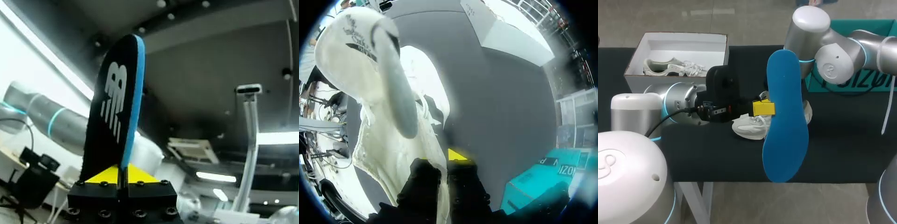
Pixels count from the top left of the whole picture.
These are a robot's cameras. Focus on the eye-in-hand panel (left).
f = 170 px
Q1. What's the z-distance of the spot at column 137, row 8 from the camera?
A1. The distance from the camera to the spot at column 137, row 8 is 7.0 feet.

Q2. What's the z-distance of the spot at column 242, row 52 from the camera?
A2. Along the camera's viewing axis, the spot at column 242, row 52 is 6.7 feet out.

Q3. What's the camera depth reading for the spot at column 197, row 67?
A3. The depth of the spot at column 197, row 67 is 8.6 feet.

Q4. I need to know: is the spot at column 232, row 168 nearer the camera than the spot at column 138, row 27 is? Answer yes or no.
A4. No.

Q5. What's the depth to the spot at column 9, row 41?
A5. The range from the camera to the spot at column 9, row 41 is 6.7 feet.

